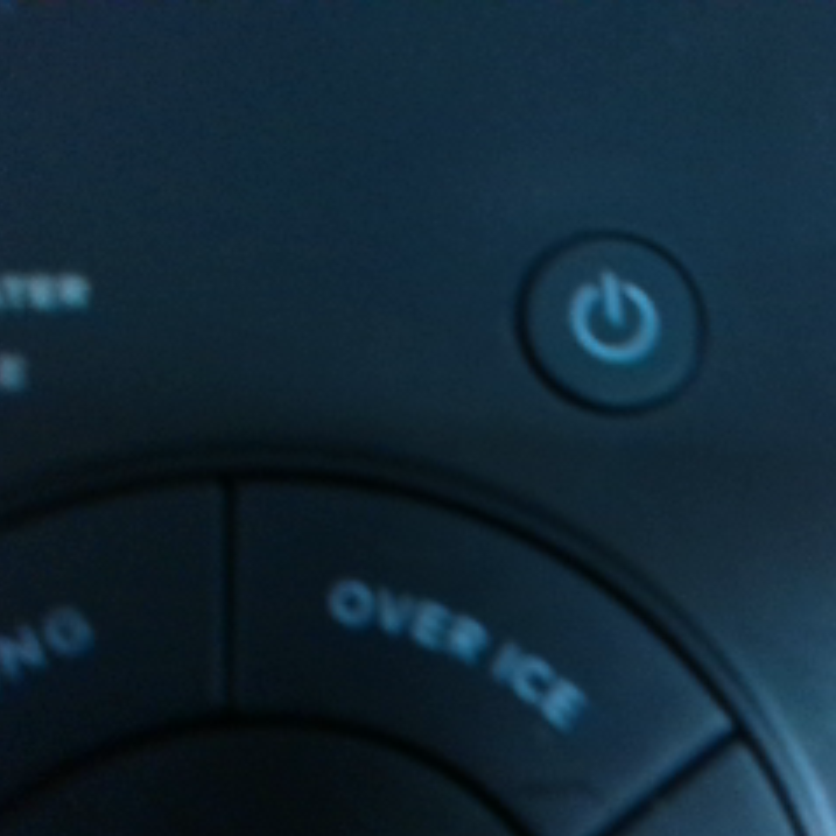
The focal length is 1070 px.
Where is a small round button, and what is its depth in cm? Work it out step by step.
Location: (610, 309)
Endpoints: (526, 323), (697, 323)
Size in the image = 697 − 526 = 171 px
Physical size ≈ 1.1 cm
Depth = focal length × physical size ÷ size in the image = 1070 × 1.1 ÷ 171 = 6.9 cm
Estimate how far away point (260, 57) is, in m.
0.07
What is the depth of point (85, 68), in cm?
6.5
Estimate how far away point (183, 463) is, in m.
0.06
